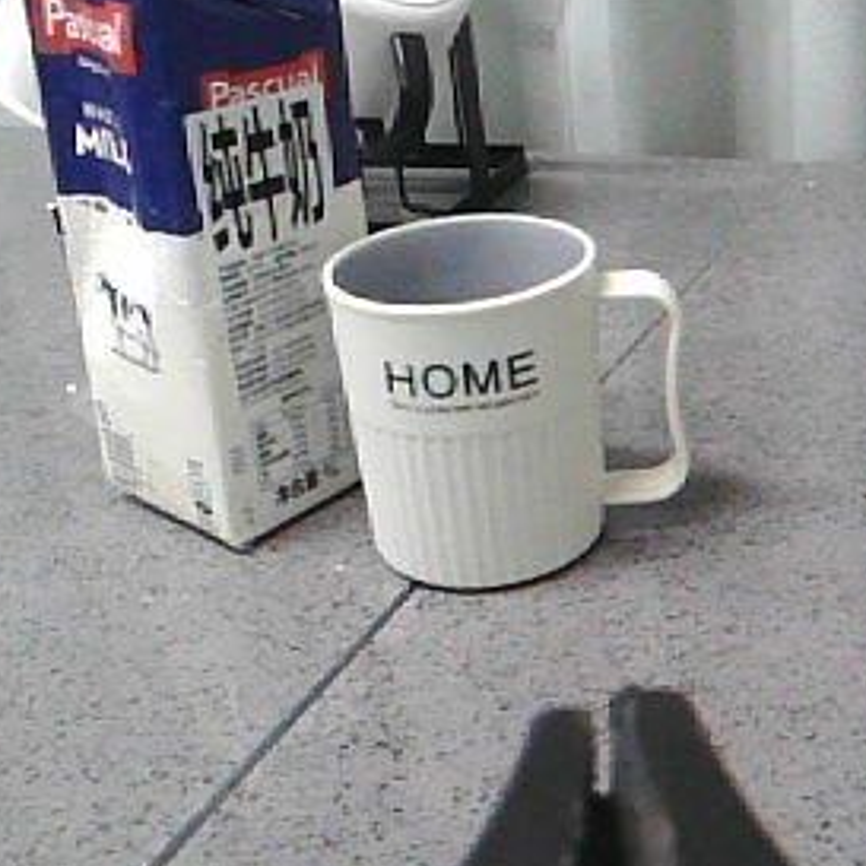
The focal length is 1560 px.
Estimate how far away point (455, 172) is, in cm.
86.2
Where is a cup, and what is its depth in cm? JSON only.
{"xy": [464, 312], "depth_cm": 43.6}
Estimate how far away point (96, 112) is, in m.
0.47
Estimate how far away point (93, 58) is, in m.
0.46
